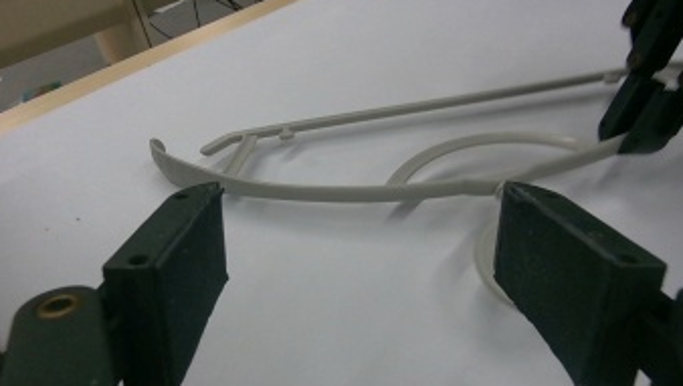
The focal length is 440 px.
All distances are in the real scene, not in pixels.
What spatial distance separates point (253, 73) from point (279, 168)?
5.93 inches

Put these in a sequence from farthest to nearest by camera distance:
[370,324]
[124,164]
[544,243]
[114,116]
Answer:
[114,116] > [124,164] > [370,324] > [544,243]

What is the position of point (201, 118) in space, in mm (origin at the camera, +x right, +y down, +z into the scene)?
(-116, -62, 357)

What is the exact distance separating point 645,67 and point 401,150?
0.475 ft

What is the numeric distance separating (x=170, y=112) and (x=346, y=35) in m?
0.197

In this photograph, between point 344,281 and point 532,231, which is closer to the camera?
point 532,231

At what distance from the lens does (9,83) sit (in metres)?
1.995

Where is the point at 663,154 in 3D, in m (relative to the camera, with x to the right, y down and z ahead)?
(0.199, -0.024, 0.275)

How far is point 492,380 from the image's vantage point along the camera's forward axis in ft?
0.602

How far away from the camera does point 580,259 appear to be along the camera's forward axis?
7.6 cm

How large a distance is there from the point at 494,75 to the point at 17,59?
1.609m

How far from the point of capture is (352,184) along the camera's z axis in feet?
0.917

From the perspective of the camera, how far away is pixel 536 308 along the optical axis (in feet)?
0.292

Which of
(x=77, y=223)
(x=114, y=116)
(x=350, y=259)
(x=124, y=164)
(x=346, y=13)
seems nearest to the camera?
(x=350, y=259)

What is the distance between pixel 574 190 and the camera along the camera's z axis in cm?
25.9

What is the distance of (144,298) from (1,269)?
0.251 m

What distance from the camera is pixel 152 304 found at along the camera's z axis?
69mm

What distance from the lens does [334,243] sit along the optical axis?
24.5cm

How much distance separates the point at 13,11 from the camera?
1318 mm

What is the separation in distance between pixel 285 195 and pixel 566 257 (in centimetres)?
19.9

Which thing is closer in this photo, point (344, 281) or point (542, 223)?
point (542, 223)

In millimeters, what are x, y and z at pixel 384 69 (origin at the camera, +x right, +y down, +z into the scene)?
(38, -110, 388)

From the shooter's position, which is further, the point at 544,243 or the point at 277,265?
the point at 277,265
